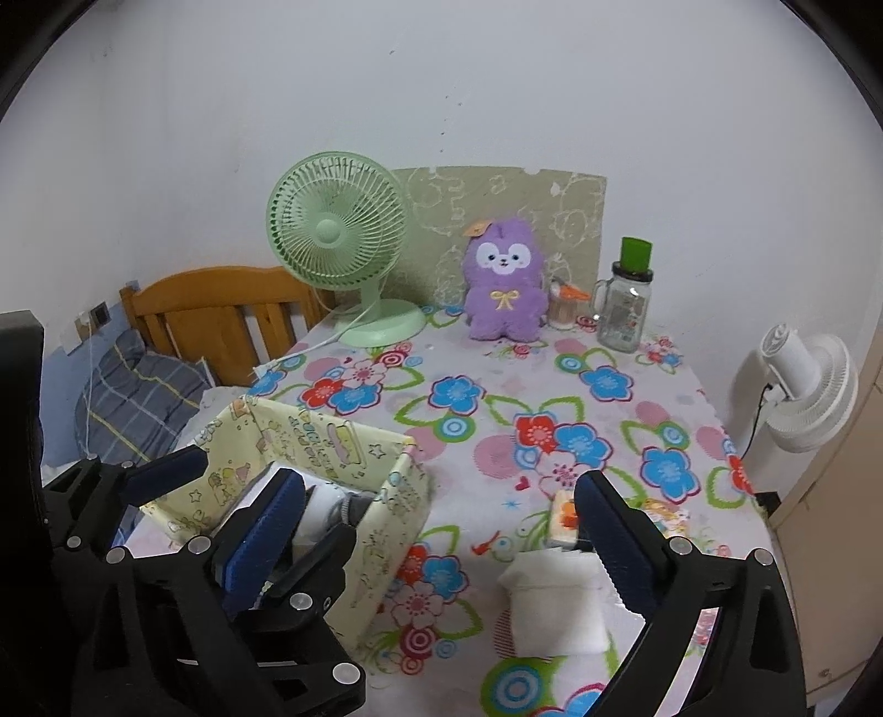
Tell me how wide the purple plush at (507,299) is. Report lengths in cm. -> 12.6 cm
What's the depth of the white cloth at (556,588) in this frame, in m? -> 0.209 m
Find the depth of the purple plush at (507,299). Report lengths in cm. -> 52.9 cm
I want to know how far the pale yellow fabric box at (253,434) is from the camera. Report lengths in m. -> 0.311 m
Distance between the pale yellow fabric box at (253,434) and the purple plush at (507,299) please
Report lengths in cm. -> 41.5 cm
